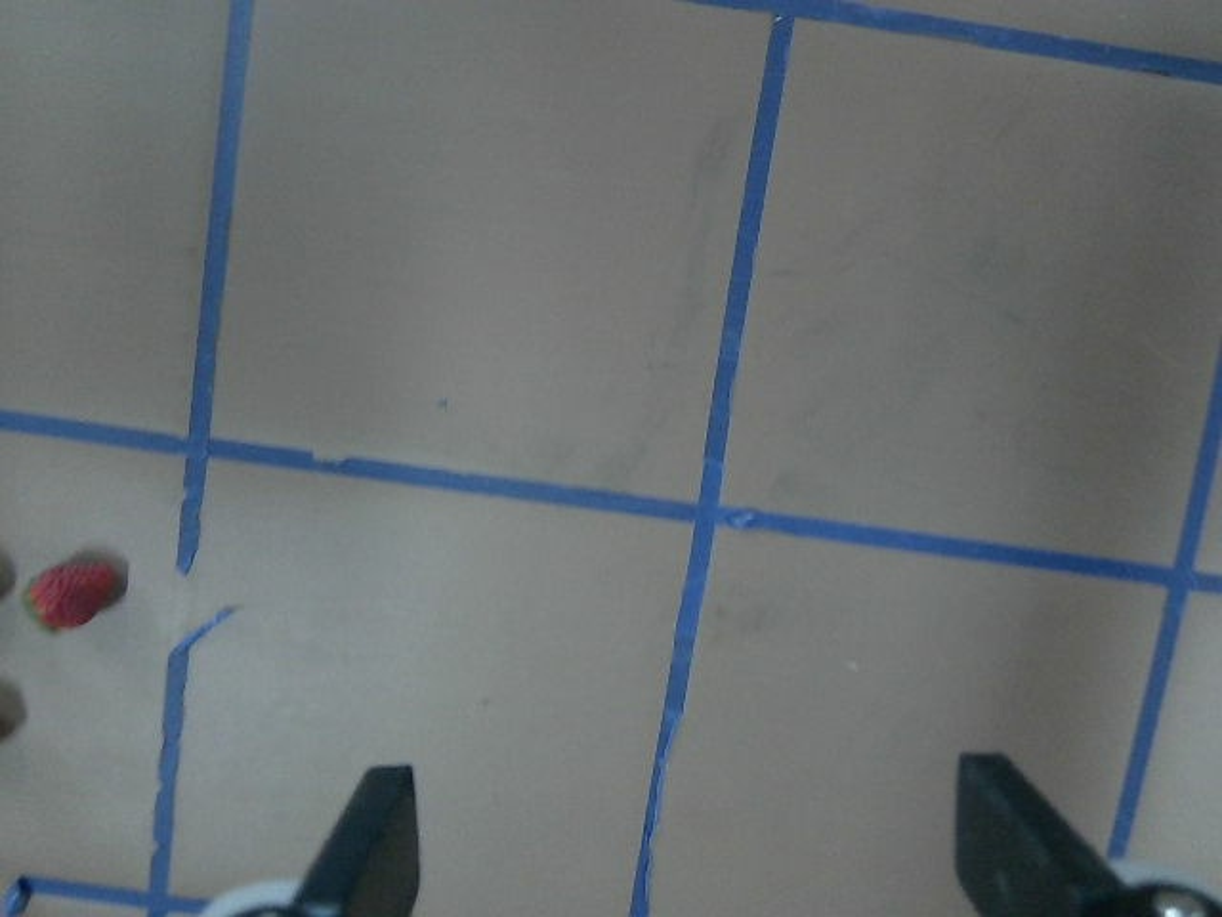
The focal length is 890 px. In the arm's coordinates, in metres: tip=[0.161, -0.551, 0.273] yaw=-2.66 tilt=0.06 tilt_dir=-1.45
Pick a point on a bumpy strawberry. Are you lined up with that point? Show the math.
Bumpy strawberry: at (65, 597)
Going straight down, the gripper lands at: (633, 554)
Gap right in the image ~ -0.259 m
Gap up in the image ~ -0.010 m
Image right, in the arm's axes = (cos(yaw), sin(yaw)) = (cos(-2.66), sin(-2.66)) = (-0.886, -0.463)
Image up, in the arm's axes = (-sin(yaw), cos(yaw)) = (0.463, -0.886)
Move = gap right * image right + gap up * image up = -0.259 * (-0.886, -0.463) + (-0.010) * (0.463, -0.886) = (0.225, 0.129) m
New position = tip + move = (0.161, -0.551) + (0.225, 0.129) = (0.386, -0.422) m
Length of the move = sqrt(0.225**2 + 0.129**2) = 0.259 m
Lined up (within 0.02 m)? 0.259 >= 0.02, so no
